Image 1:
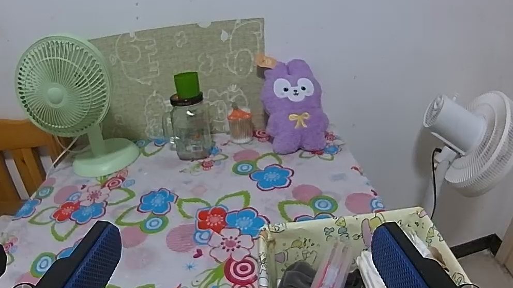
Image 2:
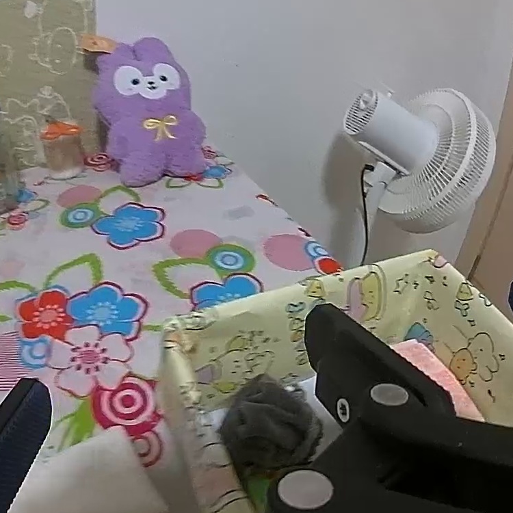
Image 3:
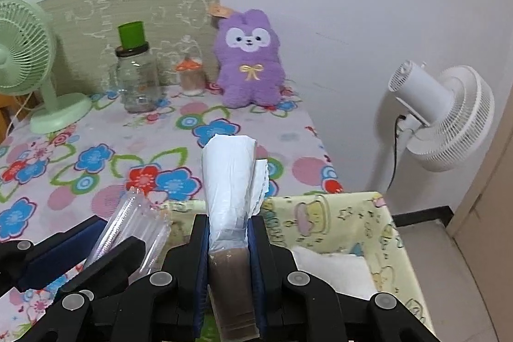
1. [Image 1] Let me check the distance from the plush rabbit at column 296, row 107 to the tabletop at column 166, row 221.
My estimate is 35.8 centimeters.
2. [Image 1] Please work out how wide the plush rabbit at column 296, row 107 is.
roughly 12.5 centimeters
